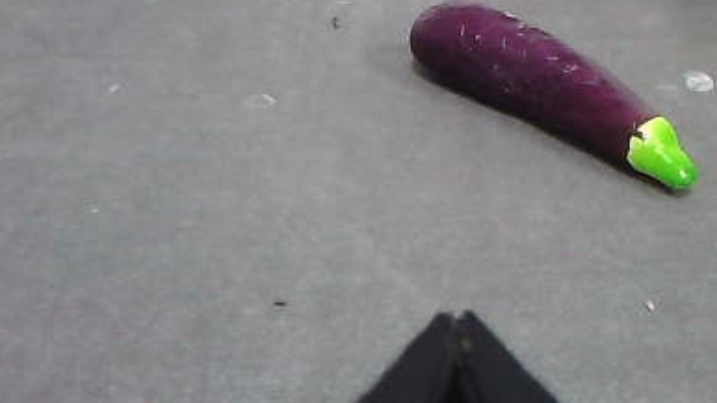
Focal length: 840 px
Let's figure out how wide the eggplant is. Give it in centimetres. Return JSON.
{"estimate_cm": 3.9}
